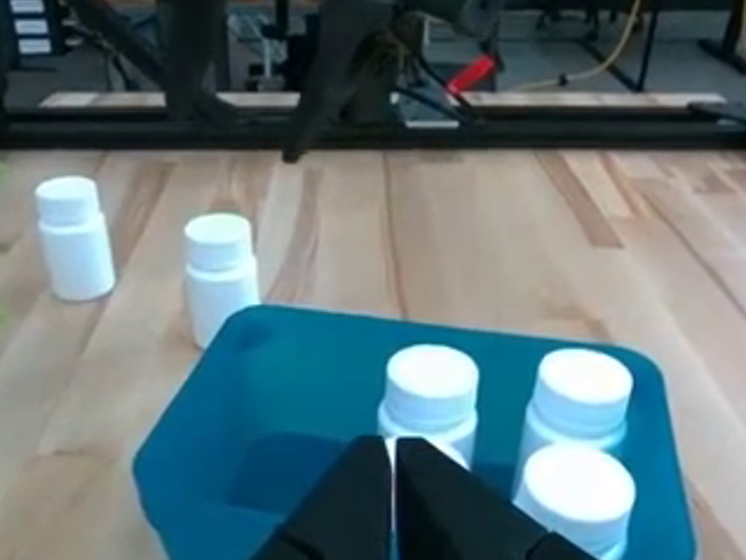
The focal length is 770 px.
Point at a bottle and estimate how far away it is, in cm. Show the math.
Location: (221, 235)
Edges: (187, 282), (257, 276)
Size in the image = √((257 − 187)² + (282 − 276)²) = 70 px
Physical size ≈ 3.8 cm
Distance = focal length × physical size / size in the image = 770 × 3.8 / 70 = 41.8 cm
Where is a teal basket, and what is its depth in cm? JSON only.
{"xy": [277, 399], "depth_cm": 35.2}
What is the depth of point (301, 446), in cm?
36.2
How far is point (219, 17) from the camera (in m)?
0.37
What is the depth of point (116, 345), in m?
0.45
